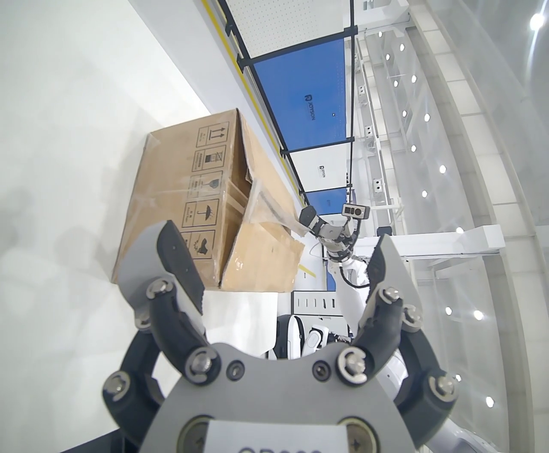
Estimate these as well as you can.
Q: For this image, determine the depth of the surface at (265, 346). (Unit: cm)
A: The surface at (265, 346) has a depth from the camera of 72.7 centimeters.
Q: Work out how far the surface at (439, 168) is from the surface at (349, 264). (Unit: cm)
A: The straight-line distance between the surface at (439, 168) and the surface at (349, 264) is 666.0 centimeters.
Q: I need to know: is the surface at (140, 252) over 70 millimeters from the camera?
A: Yes
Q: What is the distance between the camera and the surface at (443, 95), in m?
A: The camera is separated from the surface at (443, 95) by 5.164 meters.
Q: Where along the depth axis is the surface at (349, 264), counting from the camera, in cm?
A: The distance between the lens and the surface at (349, 264) is 53.6 centimeters.
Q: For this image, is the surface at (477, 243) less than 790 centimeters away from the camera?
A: Yes
